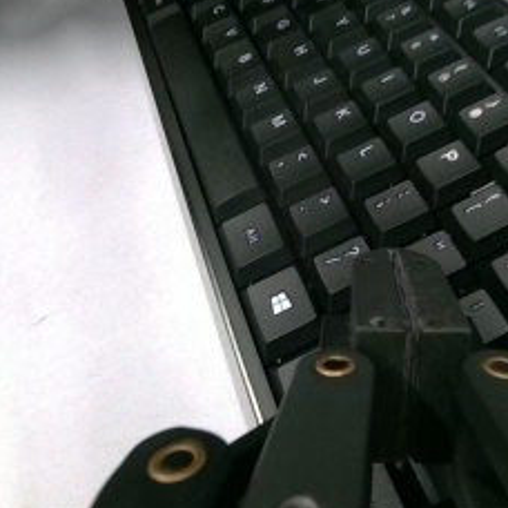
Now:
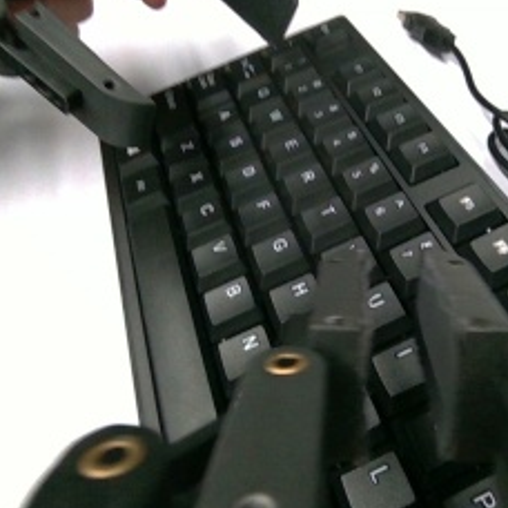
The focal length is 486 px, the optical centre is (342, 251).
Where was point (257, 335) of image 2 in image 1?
[266, 84]
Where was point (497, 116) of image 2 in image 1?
out of view
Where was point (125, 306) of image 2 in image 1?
[153, 86]
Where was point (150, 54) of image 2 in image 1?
out of view
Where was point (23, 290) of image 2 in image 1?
[60, 101]
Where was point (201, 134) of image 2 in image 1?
out of view
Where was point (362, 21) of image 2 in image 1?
out of view
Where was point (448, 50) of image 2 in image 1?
out of view
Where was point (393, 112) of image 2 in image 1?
out of view
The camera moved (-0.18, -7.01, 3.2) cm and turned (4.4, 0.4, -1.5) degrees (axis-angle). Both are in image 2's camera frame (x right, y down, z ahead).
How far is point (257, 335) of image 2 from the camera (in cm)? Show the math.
Same point in image 1: (266, 84)
Lens distortion: small
Without the rotation = (266, 84) rotated by (-4.4, -0.4, 1.5) degrees = (268, 123)
Parallax in y = 123 - 335 = -212 px
Pixels from centre = 123 - 251 = -128 px
Depth = (focal length × move down - pixels from centre × move ahead) / parallax = (486 × (-7.01) - (-128) × 3.2) / (-212) = (-3406.86 - (-409.6)) / (-212) = -2997.26 / (-212) = 14.1 cm
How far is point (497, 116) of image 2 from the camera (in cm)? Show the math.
Same point in image 1: out of view, so can't triangulate
Estimated depth ≈ 18.9 cm
